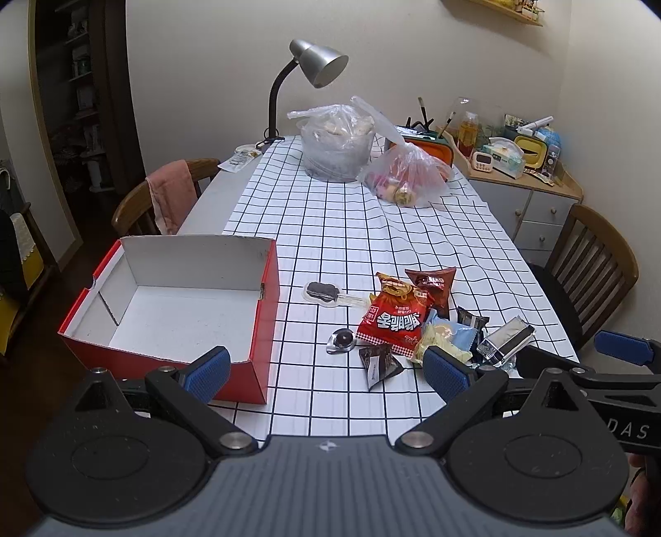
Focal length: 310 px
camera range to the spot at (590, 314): 83.4 cm.
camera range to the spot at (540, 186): 93.7 cm.
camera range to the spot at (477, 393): 7.6 cm.
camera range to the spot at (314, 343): 44.2 cm.
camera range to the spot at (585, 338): 83.4 cm.
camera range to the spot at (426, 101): 102.3 cm.
